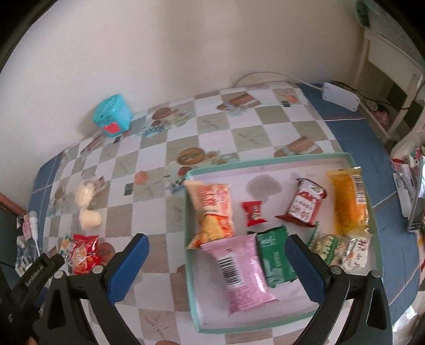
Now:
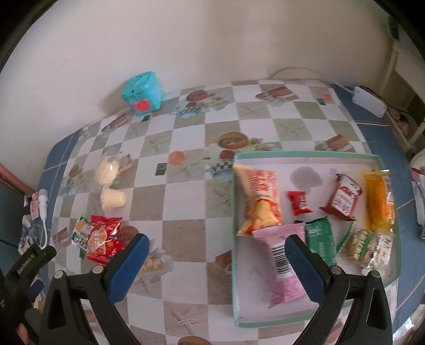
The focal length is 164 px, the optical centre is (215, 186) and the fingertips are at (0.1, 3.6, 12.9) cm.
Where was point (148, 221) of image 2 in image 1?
[120, 238]
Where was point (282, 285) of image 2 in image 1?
[234, 295]
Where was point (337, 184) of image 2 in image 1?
[297, 189]
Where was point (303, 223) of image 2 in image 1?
[254, 234]
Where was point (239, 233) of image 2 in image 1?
[189, 247]
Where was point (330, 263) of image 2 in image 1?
[287, 272]
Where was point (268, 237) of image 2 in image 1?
[215, 249]
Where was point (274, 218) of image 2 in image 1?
[222, 231]
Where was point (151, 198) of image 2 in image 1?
[121, 217]
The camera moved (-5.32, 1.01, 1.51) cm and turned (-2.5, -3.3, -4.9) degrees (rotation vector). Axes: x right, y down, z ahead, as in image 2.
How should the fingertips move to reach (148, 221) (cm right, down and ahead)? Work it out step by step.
Match in image 1: (120, 238)
Lens distortion: too large to triangulate
Depth ≈ 24.2 cm
Right of the camera ≈ -10.6 cm
Down from the camera ≈ 5.5 cm
From the fingertips = (right, down, depth) - fingertips = (-10.6, 5.5, 24.2) - (0.1, 3.6, 12.9) = (-10.7, 1.9, 11.3) cm
Would closing now pinch that exact spot? no
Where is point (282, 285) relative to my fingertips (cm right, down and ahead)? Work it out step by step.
Match in image 1: (234, 295)
Lens distortion: too large to triangulate
Depth ≈ 14.4 cm
Right of the camera ≈ 7.4 cm
Down from the camera ≈ 10.8 cm
From the fingertips = (right, down, depth) - fingertips = (7.4, 10.8, 14.4) - (0.1, 3.6, 12.9) = (7.3, 7.2, 1.5) cm
Would closing now pinch that exact spot? no
